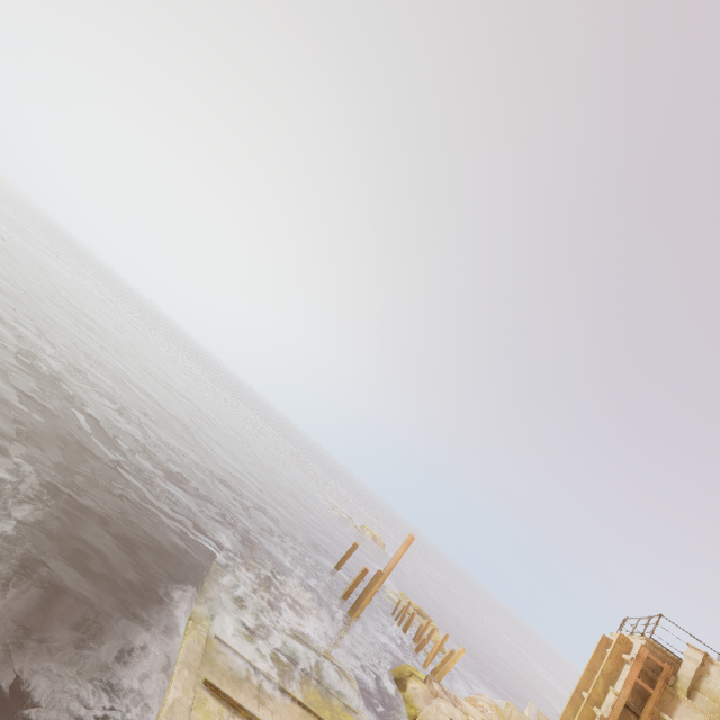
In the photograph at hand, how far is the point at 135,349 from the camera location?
50281 mm

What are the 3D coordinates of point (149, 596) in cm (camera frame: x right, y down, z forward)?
(-631, 709, 1077)

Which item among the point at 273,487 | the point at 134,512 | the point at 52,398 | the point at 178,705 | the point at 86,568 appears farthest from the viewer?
the point at 273,487

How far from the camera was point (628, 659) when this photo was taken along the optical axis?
43.0 feet

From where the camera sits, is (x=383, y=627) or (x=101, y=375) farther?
(x=101, y=375)

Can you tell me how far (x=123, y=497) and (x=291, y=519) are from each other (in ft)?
65.6

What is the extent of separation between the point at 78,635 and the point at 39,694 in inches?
68.9

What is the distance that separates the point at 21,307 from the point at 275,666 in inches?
1217

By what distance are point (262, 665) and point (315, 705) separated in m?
1.97

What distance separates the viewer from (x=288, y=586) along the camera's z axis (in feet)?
57.7

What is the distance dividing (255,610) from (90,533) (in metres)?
6.09

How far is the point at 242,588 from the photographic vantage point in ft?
44.1

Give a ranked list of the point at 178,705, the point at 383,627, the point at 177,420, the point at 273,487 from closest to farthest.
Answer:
the point at 178,705 → the point at 383,627 → the point at 177,420 → the point at 273,487

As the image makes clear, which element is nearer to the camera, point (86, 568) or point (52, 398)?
point (86, 568)

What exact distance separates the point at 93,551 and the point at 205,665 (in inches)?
196

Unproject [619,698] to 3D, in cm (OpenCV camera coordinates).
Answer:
(885, 1153, 1228)

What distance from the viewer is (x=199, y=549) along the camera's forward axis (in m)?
15.4

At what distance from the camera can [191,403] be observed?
46.0 m

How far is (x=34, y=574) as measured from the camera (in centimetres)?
850

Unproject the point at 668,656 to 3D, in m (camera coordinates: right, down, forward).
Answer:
(10.79, 10.36, 12.58)

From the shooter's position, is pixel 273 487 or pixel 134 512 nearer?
pixel 134 512

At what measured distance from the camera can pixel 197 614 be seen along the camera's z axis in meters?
9.95

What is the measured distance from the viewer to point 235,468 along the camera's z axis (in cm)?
3300
